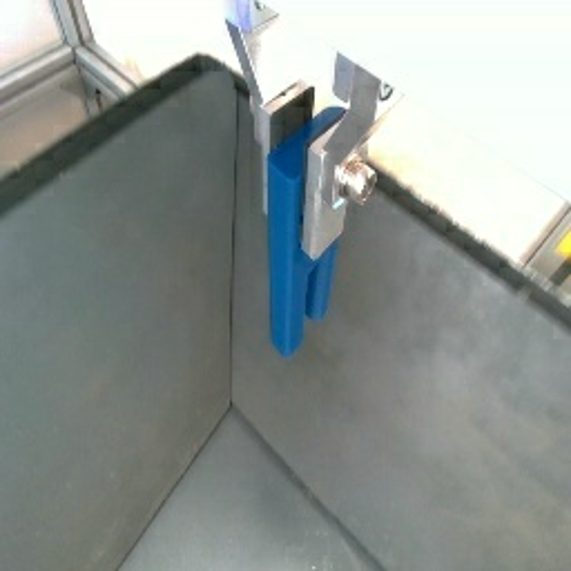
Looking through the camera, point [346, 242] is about 29.9 cm away.
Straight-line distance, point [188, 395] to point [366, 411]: 15.7 cm.
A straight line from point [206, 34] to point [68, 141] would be 36.5 cm long.
